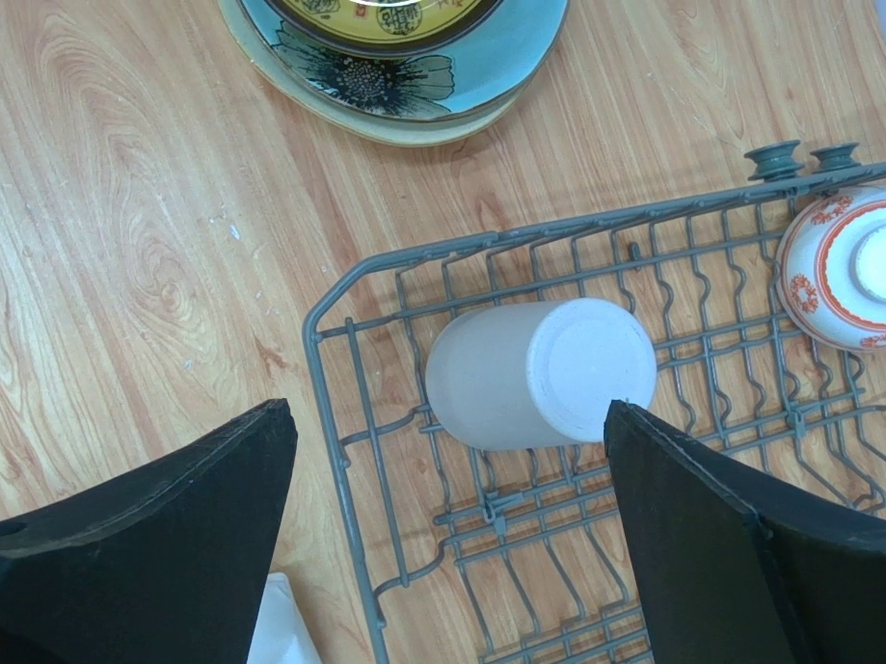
By how much, and which way, is the red-orange-and-white patterned bowl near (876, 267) off to the side of the gripper? (Unit: centimetres)
Answer:
right: 25.3
What's the forward offset of the beige tumbler from the fingertips along the tool axis? (Unit: centimetres)
Answer:
6.9
Work out how far left or right the beige tumbler is from the claw. (Unit: centimetres)
Answer:
right: 3.6
Moving forward 30 centimetres along where it's aimed, does the hand stay short of the red-orange-and-white patterned bowl? (Y/N)
Answer:
N.
